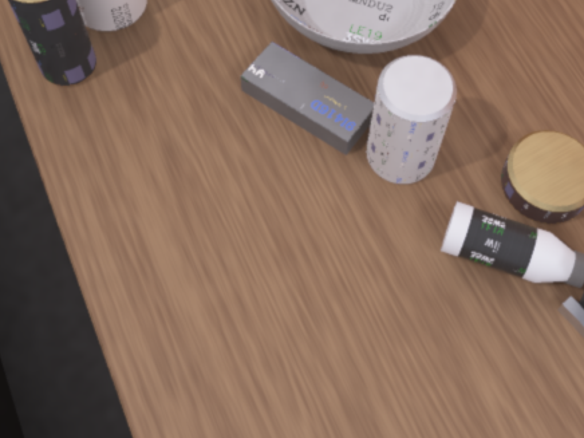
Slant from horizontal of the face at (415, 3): 34°
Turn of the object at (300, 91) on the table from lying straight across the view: 35°
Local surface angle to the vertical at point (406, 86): 90°
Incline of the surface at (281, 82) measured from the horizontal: 0°
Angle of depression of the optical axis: 66°
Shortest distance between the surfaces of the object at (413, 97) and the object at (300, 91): 9 millimetres
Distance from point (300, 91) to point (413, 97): 146 millimetres
